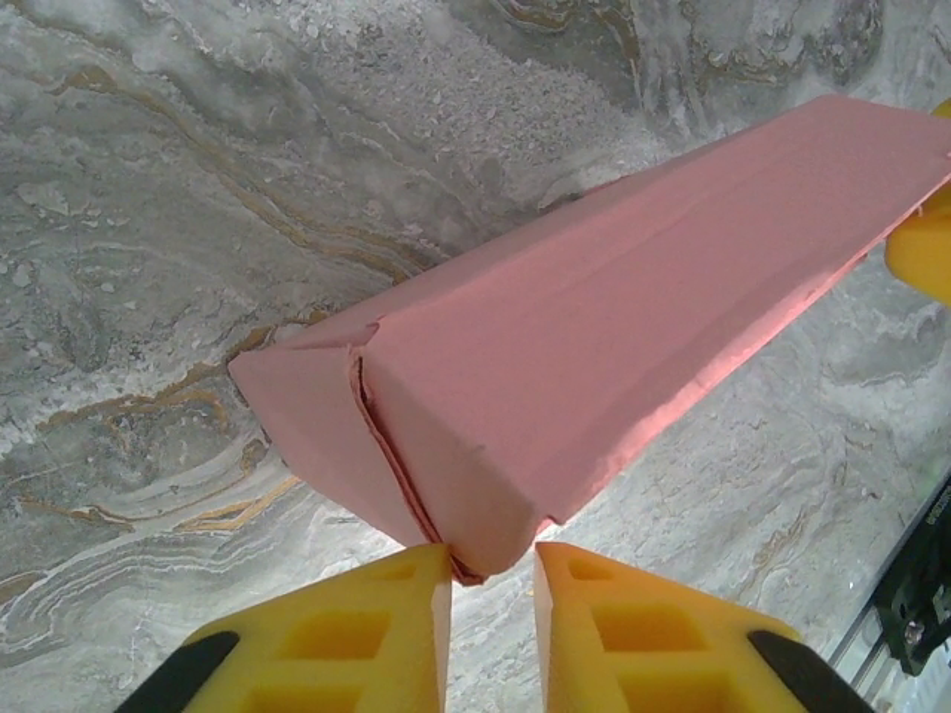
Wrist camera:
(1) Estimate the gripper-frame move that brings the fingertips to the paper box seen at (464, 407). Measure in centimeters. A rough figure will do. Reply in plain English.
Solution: Seen from the gripper's frame, the fingertips reach the paper box seen at (464, 407) by moving 0 centimeters to the left, 3 centimeters up and 0 centimeters back.
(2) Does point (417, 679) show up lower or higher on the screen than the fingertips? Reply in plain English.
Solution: Point (417, 679) is lower in the frame.
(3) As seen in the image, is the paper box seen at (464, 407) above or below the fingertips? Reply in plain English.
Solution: The paper box seen at (464, 407) appears above the fingertips in the image.
